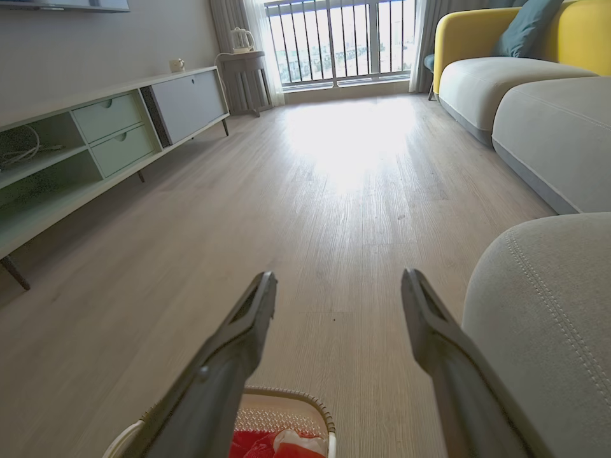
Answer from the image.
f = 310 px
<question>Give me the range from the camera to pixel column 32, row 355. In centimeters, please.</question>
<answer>roughly 87.4 cm</answer>
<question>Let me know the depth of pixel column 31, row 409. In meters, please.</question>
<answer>roughly 0.725 m</answer>
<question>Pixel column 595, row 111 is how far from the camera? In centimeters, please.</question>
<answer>roughly 79.0 cm</answer>
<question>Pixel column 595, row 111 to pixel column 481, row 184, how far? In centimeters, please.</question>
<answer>roughly 48.2 cm</answer>
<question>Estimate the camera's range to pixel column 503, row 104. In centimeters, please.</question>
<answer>roughly 128.4 cm</answer>
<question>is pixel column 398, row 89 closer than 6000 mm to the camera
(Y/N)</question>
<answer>Y</answer>
